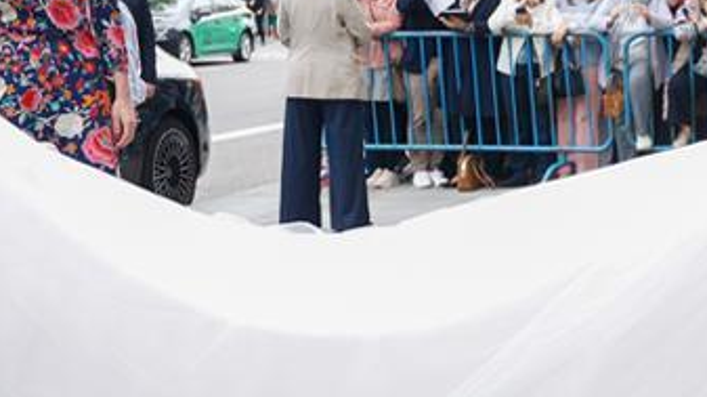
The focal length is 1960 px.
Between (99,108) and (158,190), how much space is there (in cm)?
601

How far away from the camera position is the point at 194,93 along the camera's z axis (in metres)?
13.3

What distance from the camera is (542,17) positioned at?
47.6 ft

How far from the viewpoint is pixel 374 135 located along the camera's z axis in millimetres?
15212

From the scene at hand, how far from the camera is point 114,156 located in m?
6.94

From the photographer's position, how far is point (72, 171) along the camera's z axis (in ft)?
19.5

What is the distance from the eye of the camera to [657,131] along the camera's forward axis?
1437 cm

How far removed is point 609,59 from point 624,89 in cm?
25

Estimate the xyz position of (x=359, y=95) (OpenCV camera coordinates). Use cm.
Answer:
(4, -60, 1154)

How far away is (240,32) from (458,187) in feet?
81.6

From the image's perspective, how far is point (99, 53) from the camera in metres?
6.87

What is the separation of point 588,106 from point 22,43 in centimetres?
823

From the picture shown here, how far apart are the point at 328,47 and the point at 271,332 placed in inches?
235

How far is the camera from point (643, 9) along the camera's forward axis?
14233 mm

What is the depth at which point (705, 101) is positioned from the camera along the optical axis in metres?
14.4

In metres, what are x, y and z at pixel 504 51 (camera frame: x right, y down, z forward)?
(1.12, -1.10, 14.57)

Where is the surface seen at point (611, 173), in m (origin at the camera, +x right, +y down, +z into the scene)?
(0.75, -0.07, 5.71)
